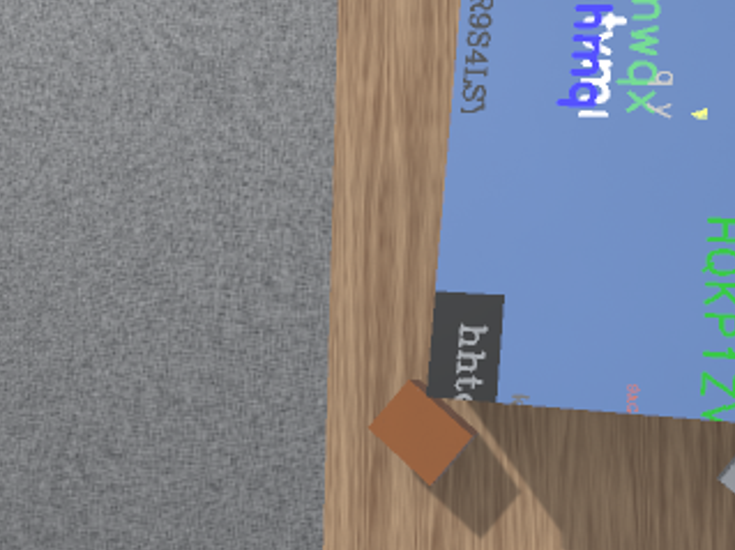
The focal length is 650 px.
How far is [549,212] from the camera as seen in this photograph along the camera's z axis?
0.534 ft

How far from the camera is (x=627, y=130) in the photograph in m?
0.160

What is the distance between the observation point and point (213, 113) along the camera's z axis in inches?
47.73

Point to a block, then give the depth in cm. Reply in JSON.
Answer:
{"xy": [422, 431], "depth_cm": 18.6}

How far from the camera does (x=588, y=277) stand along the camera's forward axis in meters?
0.157

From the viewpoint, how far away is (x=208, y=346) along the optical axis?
3.754 ft

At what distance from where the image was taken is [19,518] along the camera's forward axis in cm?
119.9

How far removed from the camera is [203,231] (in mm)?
1181

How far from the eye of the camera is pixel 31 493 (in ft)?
3.936
